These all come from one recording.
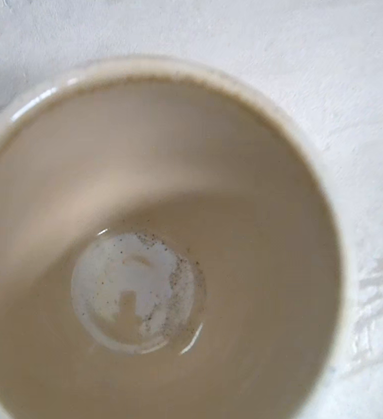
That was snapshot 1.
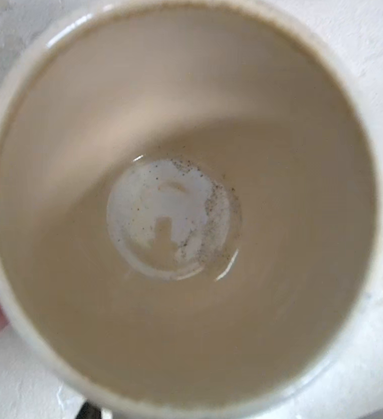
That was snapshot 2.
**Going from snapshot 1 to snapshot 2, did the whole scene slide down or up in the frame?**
up

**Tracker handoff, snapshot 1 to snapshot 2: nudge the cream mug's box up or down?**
up

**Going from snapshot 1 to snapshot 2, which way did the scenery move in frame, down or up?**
up

